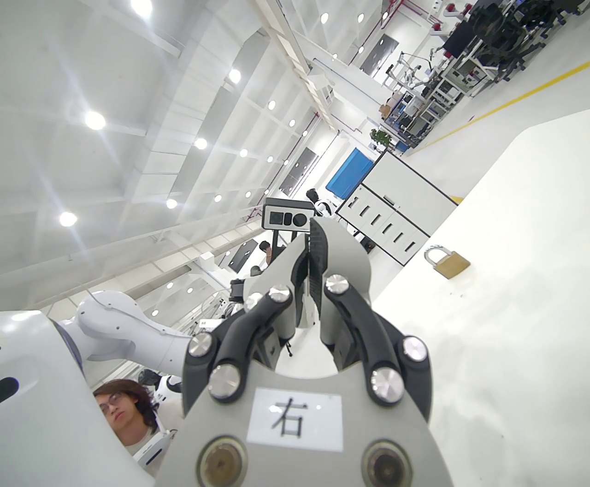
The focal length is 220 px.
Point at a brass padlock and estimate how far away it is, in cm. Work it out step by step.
Position in the image: (451, 264)
Endpoints: (437, 271), (452, 251)
Apparent span = √((452 − 437)² + (271 − 251)²) = 25 px
True span ≈ 4.0 cm
Distance = focal length × true span / apparent span = 220 × 4.0 / 25 = 35.2 cm
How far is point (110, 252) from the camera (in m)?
3.65
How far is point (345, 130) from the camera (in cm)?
597.3
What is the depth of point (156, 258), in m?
4.62
